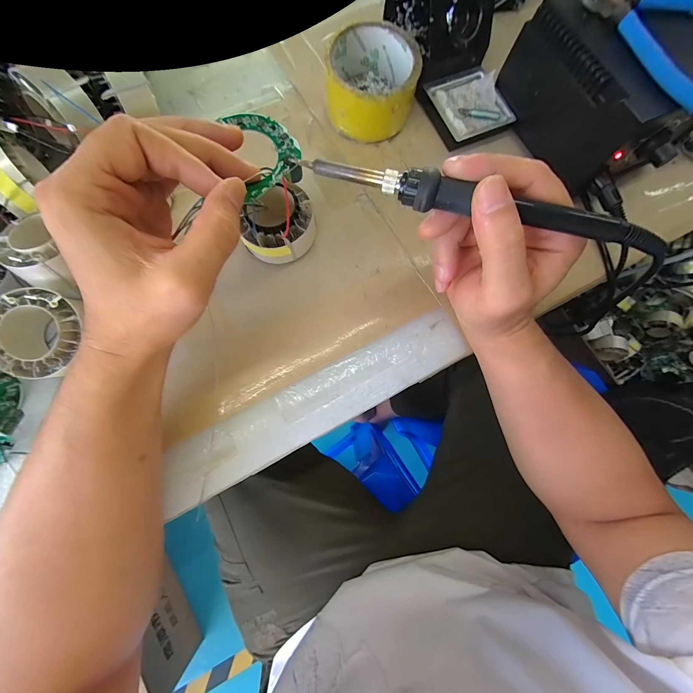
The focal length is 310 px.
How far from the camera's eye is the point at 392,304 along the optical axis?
0.281 m

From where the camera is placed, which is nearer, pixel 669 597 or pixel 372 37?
pixel 669 597

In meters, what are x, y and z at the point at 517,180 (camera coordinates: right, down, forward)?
(0.093, -0.090, 0.168)

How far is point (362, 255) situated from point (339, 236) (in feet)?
0.095

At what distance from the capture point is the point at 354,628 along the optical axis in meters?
0.306

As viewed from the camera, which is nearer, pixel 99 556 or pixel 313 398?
pixel 99 556

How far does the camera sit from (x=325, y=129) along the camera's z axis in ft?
1.032

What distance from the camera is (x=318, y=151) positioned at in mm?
308

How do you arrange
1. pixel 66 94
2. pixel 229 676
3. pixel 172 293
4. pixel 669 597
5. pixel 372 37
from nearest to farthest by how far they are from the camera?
pixel 172 293 → pixel 669 597 → pixel 66 94 → pixel 372 37 → pixel 229 676

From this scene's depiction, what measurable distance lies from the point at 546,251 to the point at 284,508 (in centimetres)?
39.6

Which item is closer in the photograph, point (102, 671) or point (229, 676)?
point (102, 671)

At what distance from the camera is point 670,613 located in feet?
0.657

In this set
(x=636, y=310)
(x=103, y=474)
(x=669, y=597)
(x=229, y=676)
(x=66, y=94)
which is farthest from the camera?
(x=229, y=676)

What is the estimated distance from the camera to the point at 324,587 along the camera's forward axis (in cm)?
37.2

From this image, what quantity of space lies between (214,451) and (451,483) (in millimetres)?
328

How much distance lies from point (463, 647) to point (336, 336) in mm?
302

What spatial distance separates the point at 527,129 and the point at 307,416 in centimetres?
34.3

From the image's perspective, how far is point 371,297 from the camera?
0.282 metres

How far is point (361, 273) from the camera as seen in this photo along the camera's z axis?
287mm

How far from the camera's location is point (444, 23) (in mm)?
269

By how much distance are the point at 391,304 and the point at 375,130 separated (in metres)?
0.171

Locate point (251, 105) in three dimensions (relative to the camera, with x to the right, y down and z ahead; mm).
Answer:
(-98, -248, 320)

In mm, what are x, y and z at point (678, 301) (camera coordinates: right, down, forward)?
(764, -104, 711)
